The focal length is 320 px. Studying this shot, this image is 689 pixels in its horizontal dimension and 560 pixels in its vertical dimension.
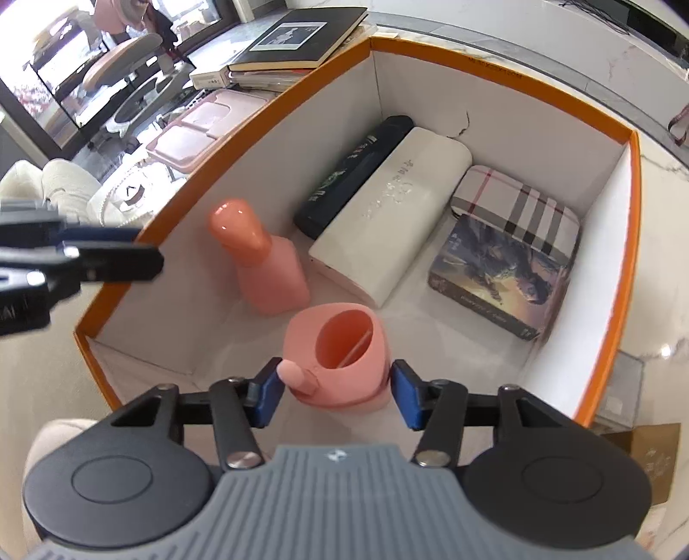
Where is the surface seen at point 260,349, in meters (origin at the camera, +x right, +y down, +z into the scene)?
(-0.063, 0.038, 0.221)

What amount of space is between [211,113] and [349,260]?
0.282 m

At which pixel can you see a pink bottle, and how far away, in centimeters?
(262, 262), 18.1 centimeters

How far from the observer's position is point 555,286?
18.0cm

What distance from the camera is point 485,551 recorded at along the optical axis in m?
0.033

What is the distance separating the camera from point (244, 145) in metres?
0.164

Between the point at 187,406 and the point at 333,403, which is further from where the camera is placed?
the point at 333,403

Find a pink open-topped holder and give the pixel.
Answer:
(344, 357)

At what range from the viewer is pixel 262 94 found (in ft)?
1.117

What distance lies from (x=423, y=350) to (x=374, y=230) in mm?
86

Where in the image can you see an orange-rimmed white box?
(633,241)

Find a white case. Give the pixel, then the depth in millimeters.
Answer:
(400, 206), 216 millimeters

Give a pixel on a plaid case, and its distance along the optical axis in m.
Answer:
(516, 198), 0.209 m

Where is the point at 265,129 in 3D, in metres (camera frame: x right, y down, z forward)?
(-0.050, -0.099, 0.169)

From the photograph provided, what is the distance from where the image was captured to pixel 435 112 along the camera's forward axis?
212 millimetres

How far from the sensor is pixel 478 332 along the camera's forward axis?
0.657 ft

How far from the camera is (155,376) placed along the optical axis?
172 millimetres

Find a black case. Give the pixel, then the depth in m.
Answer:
(353,172), 0.228 m

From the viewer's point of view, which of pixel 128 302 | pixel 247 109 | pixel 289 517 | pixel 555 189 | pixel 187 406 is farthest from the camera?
pixel 247 109

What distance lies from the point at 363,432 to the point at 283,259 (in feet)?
0.386

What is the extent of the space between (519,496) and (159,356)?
0.210m

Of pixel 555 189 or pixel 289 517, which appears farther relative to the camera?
pixel 555 189

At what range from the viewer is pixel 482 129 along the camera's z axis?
20.1cm
